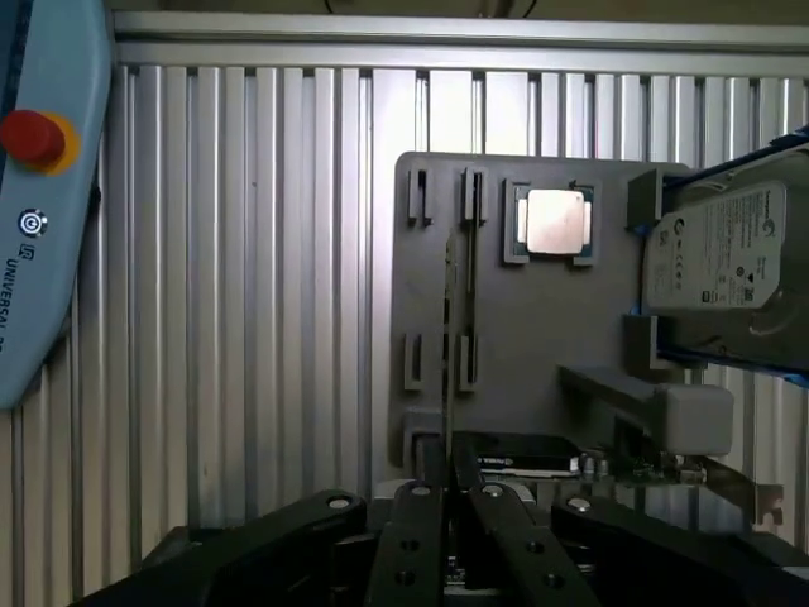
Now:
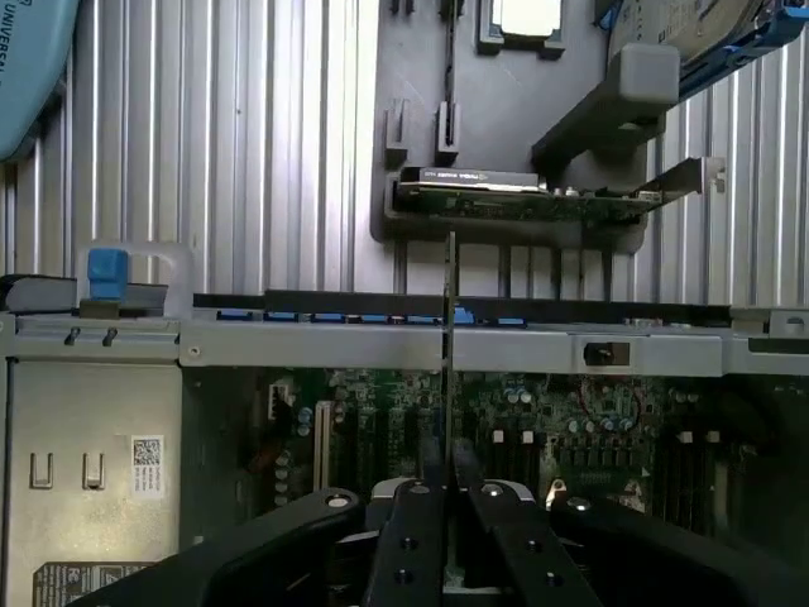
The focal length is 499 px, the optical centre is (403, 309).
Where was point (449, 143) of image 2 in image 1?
[471, 381]
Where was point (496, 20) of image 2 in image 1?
[521, 237]
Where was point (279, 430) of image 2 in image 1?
out of view
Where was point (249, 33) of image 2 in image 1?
[257, 250]
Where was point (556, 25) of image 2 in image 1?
[586, 240]
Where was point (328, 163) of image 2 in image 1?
[342, 387]
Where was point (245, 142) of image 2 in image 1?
[255, 367]
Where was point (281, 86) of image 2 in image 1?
[291, 306]
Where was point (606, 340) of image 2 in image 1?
out of view
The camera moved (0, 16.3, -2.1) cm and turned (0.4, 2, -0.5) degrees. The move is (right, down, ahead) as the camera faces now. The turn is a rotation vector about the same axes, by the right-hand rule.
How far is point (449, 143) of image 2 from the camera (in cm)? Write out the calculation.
Same point in image 1: (471, 381)
Lens distortion: small
Corrected for the turn = (471, 381) rotated by (-0.4, -2, 0.5) degrees = (453, 385)
Disparity in y = 385 - 143 = 242 px
Pixels from centre = 385 - 309 = 76 px
Depth = (focal length · move down - pixels from centre · move ahead) / disparity = (499 · 16.3 - 76 · (-2.1)) / 242 = (8133.7 - (-159.6)) / 242 = 8293.3 / 242 = 34.3 cm
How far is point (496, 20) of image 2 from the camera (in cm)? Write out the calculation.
Same point in image 1: (521, 237)
Lens distortion: small
Corrected for the turn = (521, 237) rotated by (-0.4, -2, 0.5) degrees = (503, 242)
Disparity in y = 242 - 20 = 222 px
Pixels from centre = 242 - 309 = -67 px
Depth = (focal length · move down - pixels from centre · move ahead) / disparity = (499 · 16.3 - (-67) · (-2.1)) / 222 = (8133.7 - 140.7) / 222 = 7993 / 222 = 36.0 cm
